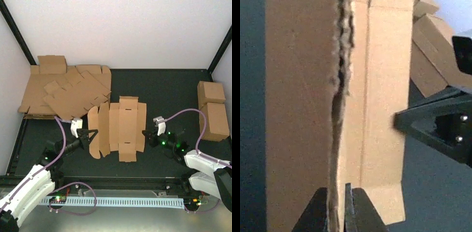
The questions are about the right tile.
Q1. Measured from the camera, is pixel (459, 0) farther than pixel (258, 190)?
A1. Yes.

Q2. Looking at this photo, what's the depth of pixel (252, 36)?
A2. ~40.6 centimetres.

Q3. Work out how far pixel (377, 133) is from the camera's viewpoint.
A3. ~31.5 centimetres.

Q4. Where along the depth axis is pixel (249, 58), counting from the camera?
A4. ~37.8 centimetres.

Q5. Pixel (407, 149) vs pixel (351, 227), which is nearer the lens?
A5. Pixel (351, 227).

